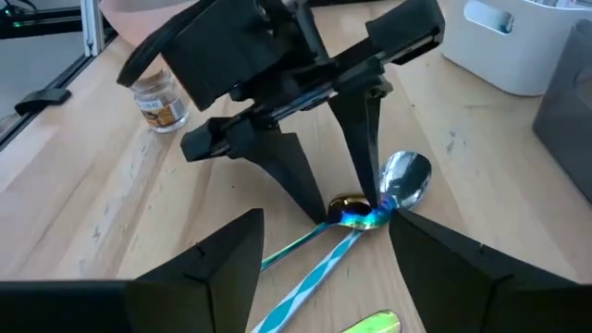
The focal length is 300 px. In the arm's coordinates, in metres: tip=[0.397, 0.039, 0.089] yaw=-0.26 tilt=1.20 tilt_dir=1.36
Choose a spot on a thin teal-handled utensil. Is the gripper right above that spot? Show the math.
Thin teal-handled utensil: at (301, 290)
Where the gripper would land: (334, 314)
Error right in the image ≈ -0.017 m
Error up in the image ≈ 0.011 m
Image right, in the arm's axes = (cos(yaw), sin(yaw)) = (cos(-0.26), sin(-0.26)) = (0.966, -0.257)
Image up, in the arm's axes = (-sin(yaw), cos(yaw)) = (0.257, 0.966)
Move = error right · image right + error up · image up = -0.017 · (0.966, -0.257) + 0.011 · (0.257, 0.966) = (-0.014, 0.015) m
Target = tip + move = (0.397, 0.039) + (-0.014, 0.015) = (0.383, 0.054) m
Length of the move = √((-0.014)² + 0.015²) = 0.021 m
Lined up (within 0.02 m)? 0.021 ≥ 0.02, so no
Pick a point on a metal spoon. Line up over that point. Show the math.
Metal spoon: at (405, 171)
Where the gripper would land: (334, 314)
Error right in the image ≈ 0.057 m
Error up in the image ≈ 0.085 m
Image right, in the arm's axes = (cos(yaw), sin(yaw)) = (cos(-0.26), sin(-0.26)) = (0.966, -0.257)
Image up, in the arm's axes = (-sin(yaw), cos(yaw)) = (0.257, 0.966)
Move = error right · image right + error up · image up = 0.057 · (0.966, -0.257) + 0.085 · (0.257, 0.966) = (0.077, 0.067) m
Target = tip + move = (0.397, 0.039) + (0.077, 0.067) = (0.474, 0.106) m
Length of the move = √(0.077² + 0.067²) = 0.102 m
Lined up already (within 0.02 m)? 0.102 ≥ 0.02, so no
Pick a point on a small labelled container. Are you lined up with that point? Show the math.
Small labelled container: at (157, 93)
Where the gripper would land: (334, 314)
Error right in the image ≈ -0.145 m
Error up in the image ≈ 0.178 m
Image right, in the arm's axes = (cos(yaw), sin(yaw)) = (cos(-0.26), sin(-0.26)) = (0.966, -0.257)
Image up, in the arm's axes = (-sin(yaw), cos(yaw)) = (0.257, 0.966)
Move = error right · image right + error up · image up = -0.145 · (0.966, -0.257) + 0.178 · (0.257, 0.966) = (-0.094, 0.209) m
Target = tip + move = (0.397, 0.039) + (-0.094, 0.209) = (0.303, 0.248) m
Length of the move = √((-0.094)² + 0.209²) = 0.229 m
Lined up (within 0.02 m)? 0.229 ≥ 0.02, so no
